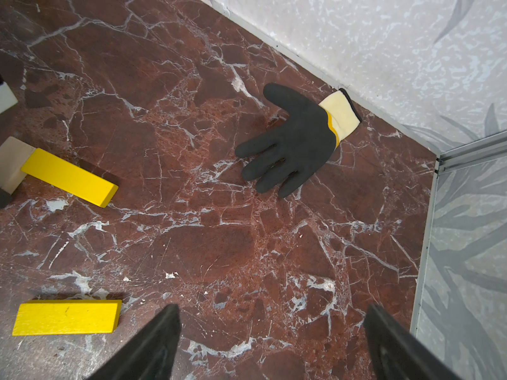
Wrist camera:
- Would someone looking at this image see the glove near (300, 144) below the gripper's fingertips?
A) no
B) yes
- A)
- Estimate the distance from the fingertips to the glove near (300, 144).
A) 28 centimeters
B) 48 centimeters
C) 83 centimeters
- A)
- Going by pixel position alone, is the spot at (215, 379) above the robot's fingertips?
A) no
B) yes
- A)
